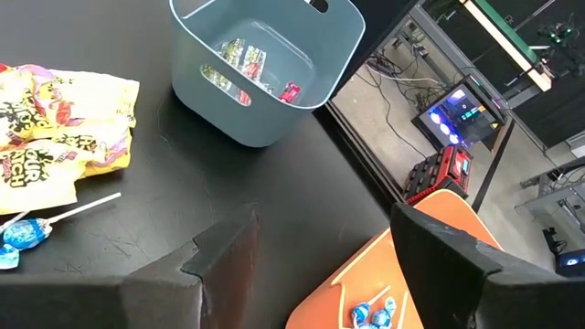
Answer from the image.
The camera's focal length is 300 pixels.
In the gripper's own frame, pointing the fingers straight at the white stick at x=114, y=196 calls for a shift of 17.8 cm to the left and 6.5 cm down.
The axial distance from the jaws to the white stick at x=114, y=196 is 14.7 cm.
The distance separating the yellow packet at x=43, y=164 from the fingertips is 22.4 cm.
